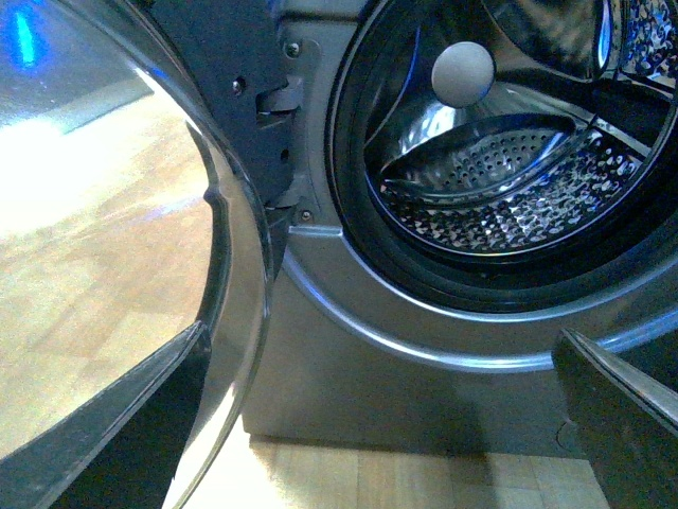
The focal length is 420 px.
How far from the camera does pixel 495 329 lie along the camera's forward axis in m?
0.486

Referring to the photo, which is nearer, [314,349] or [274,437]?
[314,349]

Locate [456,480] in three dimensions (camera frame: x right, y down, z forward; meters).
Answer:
(0.170, 0.318, 0.607)

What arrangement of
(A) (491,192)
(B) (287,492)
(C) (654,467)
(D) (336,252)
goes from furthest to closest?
(A) (491,192) > (B) (287,492) > (D) (336,252) > (C) (654,467)

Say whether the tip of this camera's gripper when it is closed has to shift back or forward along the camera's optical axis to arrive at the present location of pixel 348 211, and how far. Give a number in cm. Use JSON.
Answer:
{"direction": "forward", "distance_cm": 31.5}

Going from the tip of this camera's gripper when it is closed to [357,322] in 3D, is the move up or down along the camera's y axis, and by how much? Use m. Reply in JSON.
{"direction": "down", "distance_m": 0.053}

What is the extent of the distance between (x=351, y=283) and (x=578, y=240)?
0.284 metres

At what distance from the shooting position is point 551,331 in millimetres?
483

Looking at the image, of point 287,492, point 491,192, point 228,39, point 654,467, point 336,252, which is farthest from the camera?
point 491,192

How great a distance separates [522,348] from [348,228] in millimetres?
261

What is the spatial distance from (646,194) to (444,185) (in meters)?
0.399

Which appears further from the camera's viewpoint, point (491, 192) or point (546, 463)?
point (491, 192)

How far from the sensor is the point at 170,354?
8.3 centimetres

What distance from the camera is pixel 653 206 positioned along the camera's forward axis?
0.431 meters

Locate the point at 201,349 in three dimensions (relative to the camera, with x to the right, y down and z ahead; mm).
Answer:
(-30, 20, 94)

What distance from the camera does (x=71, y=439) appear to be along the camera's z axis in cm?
6.3

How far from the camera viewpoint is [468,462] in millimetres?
629

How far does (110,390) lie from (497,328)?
1.546 ft

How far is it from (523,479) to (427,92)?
650 millimetres

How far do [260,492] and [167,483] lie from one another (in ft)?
1.908

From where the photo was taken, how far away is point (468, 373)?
1.725ft

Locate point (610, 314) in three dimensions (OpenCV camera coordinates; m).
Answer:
(0.302, 0.060, 0.464)

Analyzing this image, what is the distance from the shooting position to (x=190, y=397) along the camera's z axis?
88 mm

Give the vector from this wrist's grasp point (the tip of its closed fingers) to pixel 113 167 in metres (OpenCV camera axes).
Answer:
(-0.118, -0.063, 0.099)

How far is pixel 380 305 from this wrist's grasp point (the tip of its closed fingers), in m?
0.379

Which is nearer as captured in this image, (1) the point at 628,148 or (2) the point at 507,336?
(2) the point at 507,336

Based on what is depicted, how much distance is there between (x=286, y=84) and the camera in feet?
1.063
